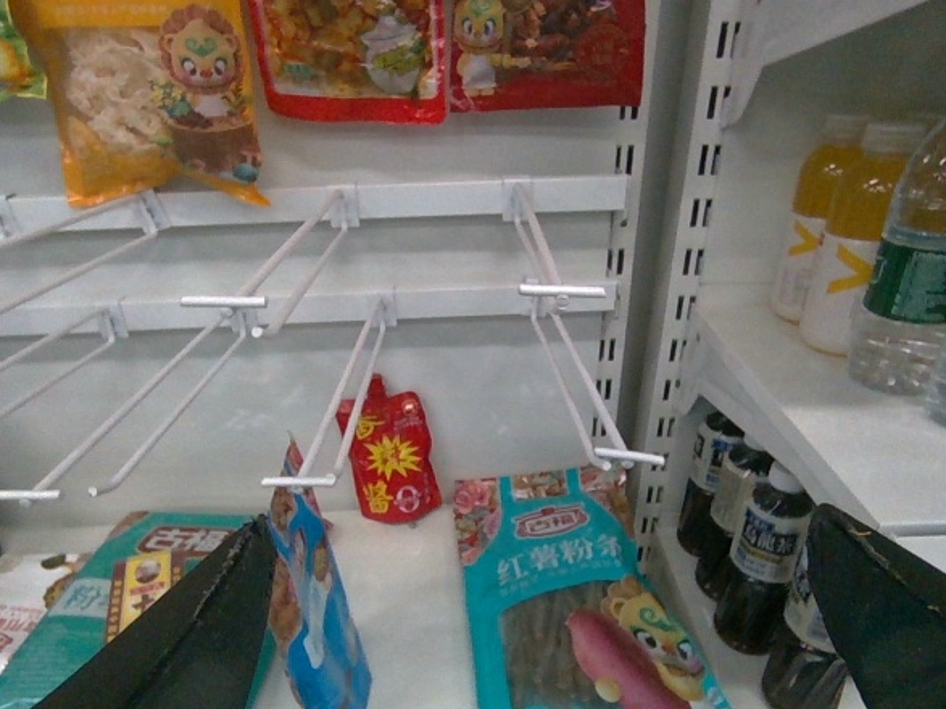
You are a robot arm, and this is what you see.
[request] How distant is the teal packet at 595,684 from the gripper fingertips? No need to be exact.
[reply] about 45 centimeters
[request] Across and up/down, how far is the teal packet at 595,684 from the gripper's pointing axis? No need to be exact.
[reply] 8 centimeters to the right / 37 centimeters down
